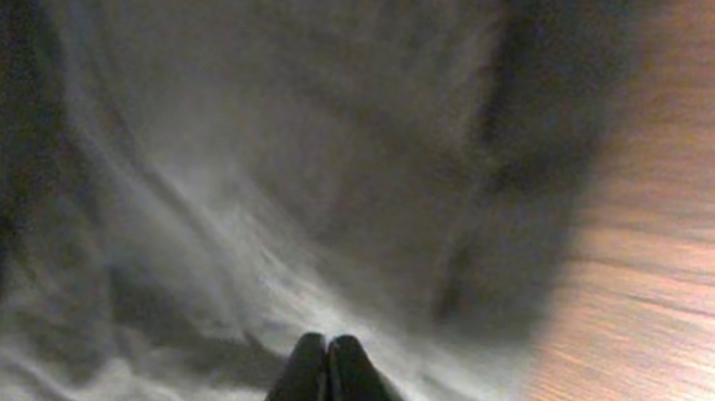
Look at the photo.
Let me know the depth of the point at (365, 139).
(A) 0.223 m
(B) 0.666 m
(C) 0.385 m
(D) 0.129 m
D
What is the Euclidean distance between the point at (193, 363) and the point at (125, 241)?
(A) 0.029 m
(B) 0.053 m
B
Please tell me the depth of the point at (487, 79) as seen from the camera.
(A) 0.108 m
(B) 0.063 m
(C) 0.188 m
A
